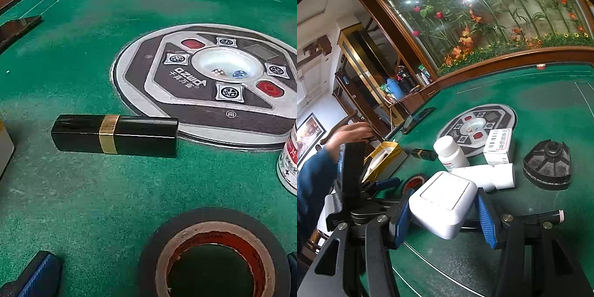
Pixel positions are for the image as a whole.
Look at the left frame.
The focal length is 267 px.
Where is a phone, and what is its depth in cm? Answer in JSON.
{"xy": [0, 42], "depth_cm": 25.2}
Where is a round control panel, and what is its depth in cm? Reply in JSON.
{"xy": [218, 80], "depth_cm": 19.4}
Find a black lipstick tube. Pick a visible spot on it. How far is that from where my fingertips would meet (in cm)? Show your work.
Where the fingertips would meet: pixel (169, 246), depth ≈ 13.1 cm
Black lipstick tube: pixel (115, 136), depth ≈ 13.8 cm
Ahead = object depth - fingertip depth = 13.8 - 13.1 = 0.7 cm
Right of the fingertips ≈ -2.9 cm
Down from the fingertips ≈ -5.6 cm
Distance = √(ahead² + right² + down²) = √(0.7² + (-2.9)² + (-5.6)²) = 6.3 cm
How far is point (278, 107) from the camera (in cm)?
17.6
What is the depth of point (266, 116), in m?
0.171
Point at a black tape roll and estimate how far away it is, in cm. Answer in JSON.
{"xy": [213, 281], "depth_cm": 10.8}
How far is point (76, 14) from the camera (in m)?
0.303
